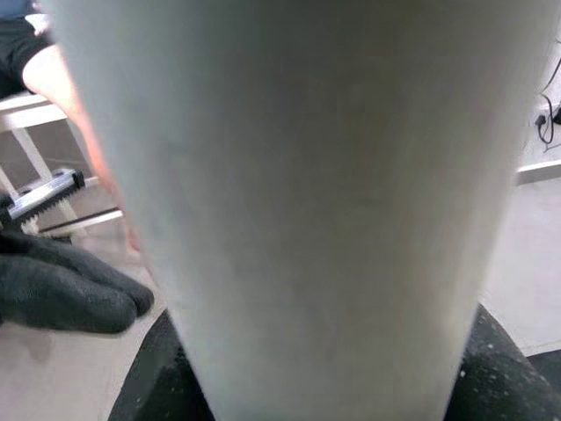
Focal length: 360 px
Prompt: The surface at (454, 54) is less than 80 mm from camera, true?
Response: Yes.

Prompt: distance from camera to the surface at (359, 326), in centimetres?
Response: 5.6 cm.

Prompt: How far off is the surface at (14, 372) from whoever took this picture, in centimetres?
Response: 84.2 cm.

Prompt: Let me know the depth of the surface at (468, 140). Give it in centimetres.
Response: 4.4 cm.

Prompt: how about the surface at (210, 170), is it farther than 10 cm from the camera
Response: No.

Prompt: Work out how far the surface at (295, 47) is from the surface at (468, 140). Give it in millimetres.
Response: 24 mm.

